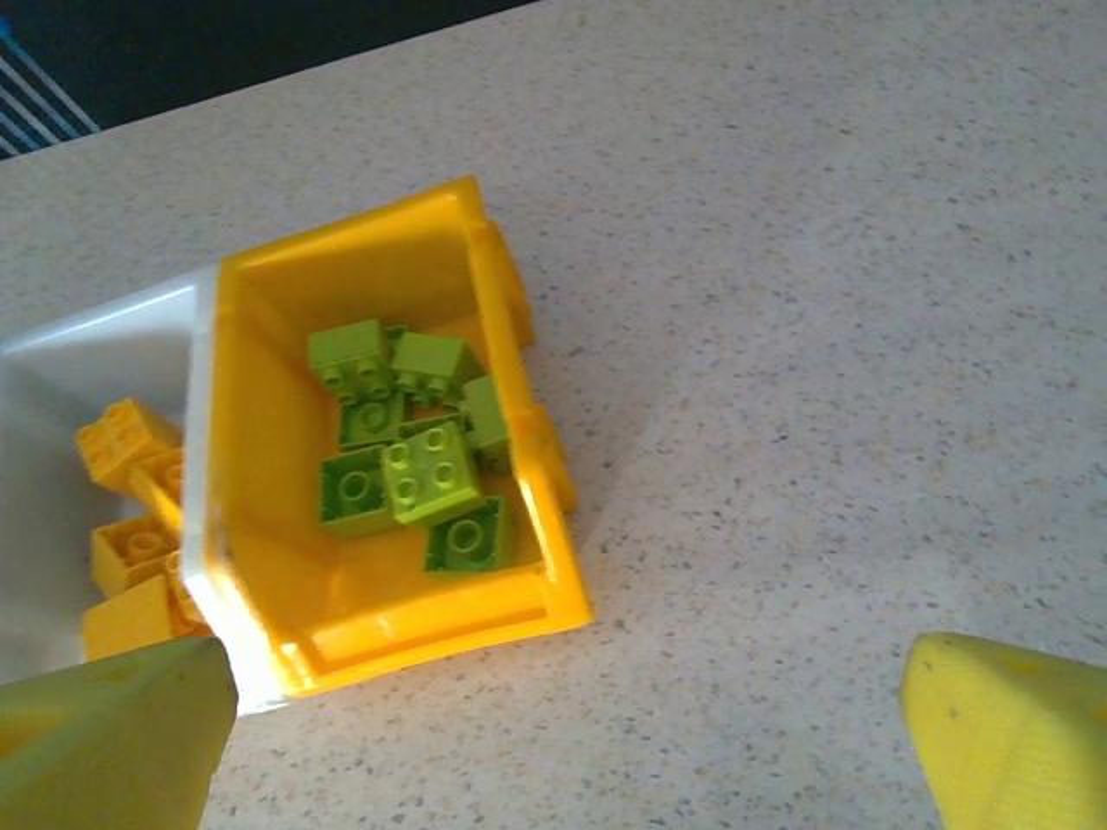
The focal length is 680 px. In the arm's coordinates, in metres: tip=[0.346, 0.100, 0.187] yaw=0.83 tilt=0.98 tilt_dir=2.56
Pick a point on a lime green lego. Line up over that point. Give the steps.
Lime green lego: pixel (433, 488)
Going straight down, the gripper lands at: (675, 745)
Offset right in the image ≈ -0.079 m
Offset up in the image ≈ 0.086 m
Image right, in the arm's axes = (cos(yaw), sin(yaw)) = (cos(0.83), sin(0.83)) = (0.675, 0.738)
Image up, in the arm's axes = (-sin(yaw), cos(yaw)) = (-0.738, 0.675)
Move = offset right * image right + offset up * image up = -0.079 * (0.675, 0.738) + 0.086 * (-0.738, 0.675) = (-0.117, 0.000) m
Goal = tip + move = (0.346, 0.100) + (-0.117, 0.000) = (0.229, 0.100) m
Distance to move = sqrt((-0.117)^2 + 0.000^2) = 0.117 m
Already lined up (within 0.02 m)? 0.117 >= 0.02, so no
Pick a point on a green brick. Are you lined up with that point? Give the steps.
Green brick: pixel (348, 355)
Going straight down, the gripper lands at: (675, 745)
Offset right in the image ≈ -0.123 m
Offset up in the image ≈ 0.152 m
Image right, in the arm's axes = (cos(yaw), sin(yaw)) = (cos(0.83), sin(0.83)) = (0.675, 0.738)
Image up, in the arm's axes = (-sin(yaw), cos(yaw)) = (-0.738, 0.675)
Move = offset right * image right + offset up * image up = -0.123 * (0.675, 0.738) + 0.152 * (-0.738, 0.675) = (-0.195, 0.012) m
Goal = tip + move = (0.346, 0.100) + (-0.195, 0.012) = (0.151, 0.112) m
Distance to move = sqrt((-0.195)^2 + 0.012^2) = 0.195 m
Lined up (within 0.02 m)? 0.195 >= 0.02, so no
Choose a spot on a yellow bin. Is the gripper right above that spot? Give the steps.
Yellow bin: pixel (317, 588)
Going straight down, the gripper lands at: (675, 745)
Offset right in the image ≈ -0.135 m
Offset up in the image ≈ 0.058 m
Image right, in the arm's axes = (cos(yaw), sin(yaw)) = (cos(0.83), sin(0.83)) = (0.675, 0.738)
Image up, in the arm's axes = (-sin(yaw), cos(yaw)) = (-0.738, 0.675)
Move = offset right * image right + offset up * image up = -0.135 * (0.675, 0.738) + 0.058 * (-0.738, 0.675) = (-0.134, -0.060) m
Goal = tip + move = (0.346, 0.100) + (-0.134, -0.060) = (0.212, 0.040) m
Distance to move = sqrt((-0.134)^2 + (-0.060)^2) = 0.147 m
Lined up (within 0.02 m)? 0.147 >= 0.02, so no
